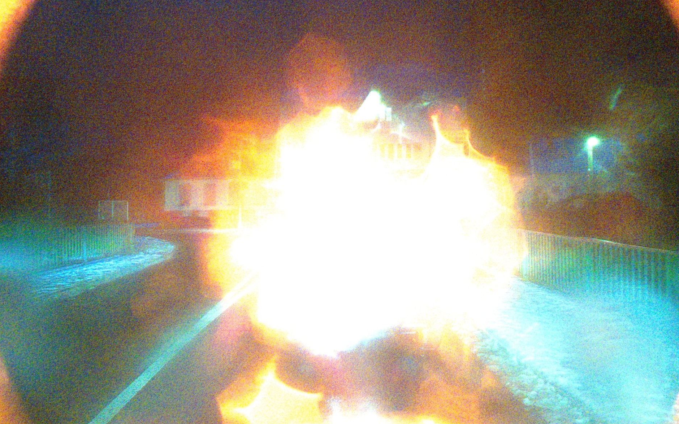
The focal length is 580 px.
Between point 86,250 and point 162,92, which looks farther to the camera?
point 162,92

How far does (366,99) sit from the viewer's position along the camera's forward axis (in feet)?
164

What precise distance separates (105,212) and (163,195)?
154 feet

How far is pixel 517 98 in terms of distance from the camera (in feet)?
44.5

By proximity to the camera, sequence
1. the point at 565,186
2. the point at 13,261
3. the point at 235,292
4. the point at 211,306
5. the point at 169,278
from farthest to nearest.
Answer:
the point at 565,186 → the point at 169,278 → the point at 13,261 → the point at 235,292 → the point at 211,306

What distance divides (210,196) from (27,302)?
141 feet

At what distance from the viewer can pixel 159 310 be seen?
28.0ft

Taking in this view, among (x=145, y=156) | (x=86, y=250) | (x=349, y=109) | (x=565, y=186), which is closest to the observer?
(x=86, y=250)

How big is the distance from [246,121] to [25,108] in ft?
170

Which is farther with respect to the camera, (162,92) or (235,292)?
(162,92)

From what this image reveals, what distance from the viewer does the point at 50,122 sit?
2473 inches

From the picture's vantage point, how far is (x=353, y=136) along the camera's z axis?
50535mm

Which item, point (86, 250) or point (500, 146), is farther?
point (86, 250)

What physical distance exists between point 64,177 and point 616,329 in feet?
213

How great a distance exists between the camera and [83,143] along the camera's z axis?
6514 centimetres

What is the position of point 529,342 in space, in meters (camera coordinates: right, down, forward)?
(1.97, 1.29, 6.04)

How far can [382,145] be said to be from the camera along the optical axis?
50134 millimetres

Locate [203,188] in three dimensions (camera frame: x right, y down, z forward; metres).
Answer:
(-11.96, -1.95, 51.56)

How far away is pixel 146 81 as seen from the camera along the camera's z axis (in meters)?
75.9

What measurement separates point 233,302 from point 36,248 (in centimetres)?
555

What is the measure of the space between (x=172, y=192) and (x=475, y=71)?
1650 inches

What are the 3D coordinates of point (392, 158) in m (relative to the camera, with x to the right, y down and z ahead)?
(4.51, -4.39, 49.99)

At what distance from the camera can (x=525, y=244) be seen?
445 inches
